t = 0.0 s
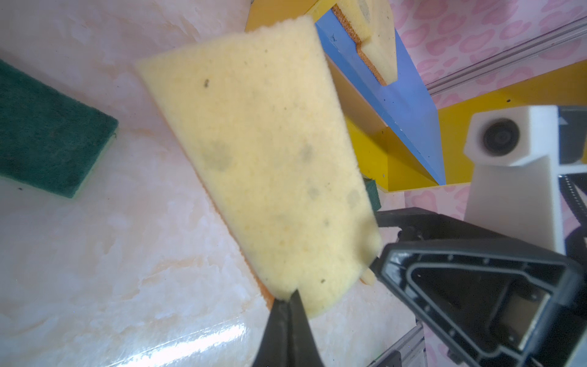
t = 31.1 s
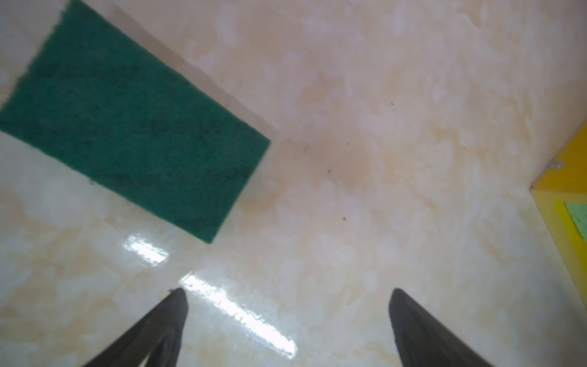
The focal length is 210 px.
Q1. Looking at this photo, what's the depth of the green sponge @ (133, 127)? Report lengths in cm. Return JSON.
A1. {"estimate_cm": 11.0}

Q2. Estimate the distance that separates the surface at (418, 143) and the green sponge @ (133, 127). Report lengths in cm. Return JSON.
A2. {"estimate_cm": 20.8}

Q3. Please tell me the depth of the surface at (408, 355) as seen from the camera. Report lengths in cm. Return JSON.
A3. {"estimate_cm": 8.0}

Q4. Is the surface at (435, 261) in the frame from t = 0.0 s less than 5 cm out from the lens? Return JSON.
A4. {"estimate": false}

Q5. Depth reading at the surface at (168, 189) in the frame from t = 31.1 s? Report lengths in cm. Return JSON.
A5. {"estimate_cm": 11.6}

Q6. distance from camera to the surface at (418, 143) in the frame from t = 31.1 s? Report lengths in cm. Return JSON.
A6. {"estimate_cm": 17.8}

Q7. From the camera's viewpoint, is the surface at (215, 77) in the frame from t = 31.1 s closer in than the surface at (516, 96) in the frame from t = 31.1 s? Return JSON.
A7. {"estimate": true}

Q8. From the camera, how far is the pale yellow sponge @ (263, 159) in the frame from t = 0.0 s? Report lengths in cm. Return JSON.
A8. {"estimate_cm": 7.8}

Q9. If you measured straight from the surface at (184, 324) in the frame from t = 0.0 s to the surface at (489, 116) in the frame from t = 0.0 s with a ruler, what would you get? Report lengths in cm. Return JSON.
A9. {"estimate_cm": 30.7}

